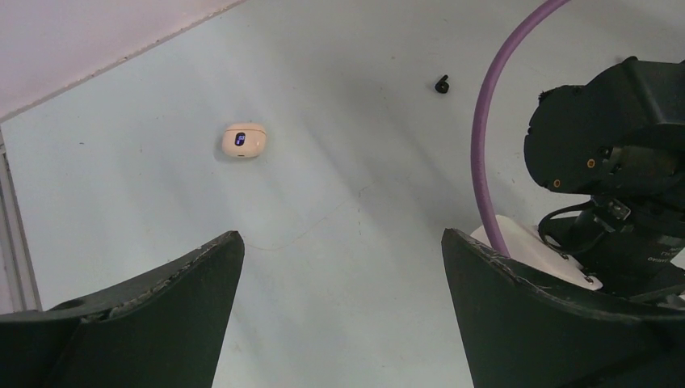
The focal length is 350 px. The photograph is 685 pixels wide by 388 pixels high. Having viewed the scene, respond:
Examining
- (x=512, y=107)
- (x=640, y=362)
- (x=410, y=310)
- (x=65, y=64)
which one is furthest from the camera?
(x=65, y=64)

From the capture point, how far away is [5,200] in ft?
1.531

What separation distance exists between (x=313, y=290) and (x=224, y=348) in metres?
0.105

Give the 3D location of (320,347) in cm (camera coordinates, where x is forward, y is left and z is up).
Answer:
(34.1, 2.4, -15.0)

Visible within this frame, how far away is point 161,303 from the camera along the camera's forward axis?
8.7cm

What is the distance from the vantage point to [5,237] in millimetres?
447

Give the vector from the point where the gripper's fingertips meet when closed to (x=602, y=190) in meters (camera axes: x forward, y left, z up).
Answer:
(0.031, -0.137, 0.021)

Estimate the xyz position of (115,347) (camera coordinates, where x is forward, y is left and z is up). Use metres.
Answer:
(0.070, 0.046, -0.031)

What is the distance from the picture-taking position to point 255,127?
0.431 m

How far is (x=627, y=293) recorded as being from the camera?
219 millimetres

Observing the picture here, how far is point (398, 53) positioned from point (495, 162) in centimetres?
20.6

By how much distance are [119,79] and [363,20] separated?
0.378 meters

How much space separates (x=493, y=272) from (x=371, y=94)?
1.303 ft

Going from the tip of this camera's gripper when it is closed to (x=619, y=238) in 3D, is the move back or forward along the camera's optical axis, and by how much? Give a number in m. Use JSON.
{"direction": "forward", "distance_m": 0.062}

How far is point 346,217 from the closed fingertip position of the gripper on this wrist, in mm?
246

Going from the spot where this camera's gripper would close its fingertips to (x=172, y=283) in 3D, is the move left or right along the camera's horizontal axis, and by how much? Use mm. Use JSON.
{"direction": "left", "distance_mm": 44}

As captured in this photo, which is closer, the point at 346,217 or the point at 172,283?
the point at 172,283

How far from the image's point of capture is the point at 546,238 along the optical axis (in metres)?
0.250

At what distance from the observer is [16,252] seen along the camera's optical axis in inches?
17.00

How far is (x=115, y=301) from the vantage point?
76 millimetres

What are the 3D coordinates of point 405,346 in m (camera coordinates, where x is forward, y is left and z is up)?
(0.335, -0.058, -0.147)

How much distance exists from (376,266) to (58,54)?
547 mm

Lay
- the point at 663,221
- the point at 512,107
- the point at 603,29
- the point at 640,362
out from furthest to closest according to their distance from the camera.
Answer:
the point at 603,29 → the point at 512,107 → the point at 663,221 → the point at 640,362

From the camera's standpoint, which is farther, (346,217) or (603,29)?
(603,29)

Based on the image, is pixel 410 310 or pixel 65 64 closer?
pixel 410 310

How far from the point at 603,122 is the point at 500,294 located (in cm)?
12.3

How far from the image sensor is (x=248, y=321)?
1.175ft
